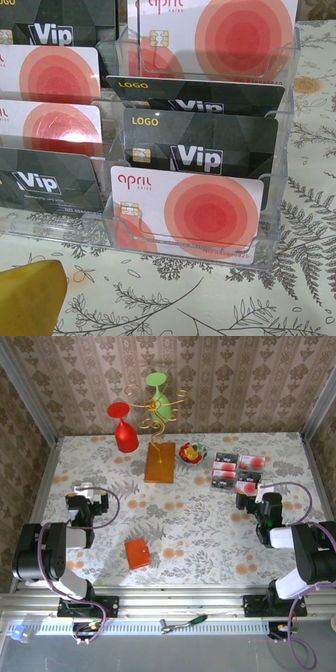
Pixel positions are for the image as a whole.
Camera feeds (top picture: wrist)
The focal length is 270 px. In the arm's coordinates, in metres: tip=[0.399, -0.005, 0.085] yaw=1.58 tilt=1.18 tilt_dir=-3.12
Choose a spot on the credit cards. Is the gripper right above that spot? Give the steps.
Credit cards: pixel (196, 210)
Where the gripper would land: (205, 323)
Error right in the picture ≈ -0.003 m
Error up in the picture ≈ 0.050 m
Picture right, in the arm's axes = (cos(yaw), sin(yaw)) = (cos(1.58), sin(1.58)) = (-0.009, 1.000)
Picture up, in the arm's axes = (-sin(yaw), cos(yaw)) = (-1.000, -0.009)
Move = error right · picture right + error up · picture up = -0.003 · (-0.009, 1.000) + 0.050 · (-1.000, -0.009) = (-0.050, -0.003) m
Goal = tip + move = (0.399, -0.005) + (-0.050, -0.003) = (0.349, -0.008) m
Length of the move = √((-0.050)² + (-0.003)²) = 0.050 m
Lined up (within 0.02 m)? 0.050 ≥ 0.02, so no
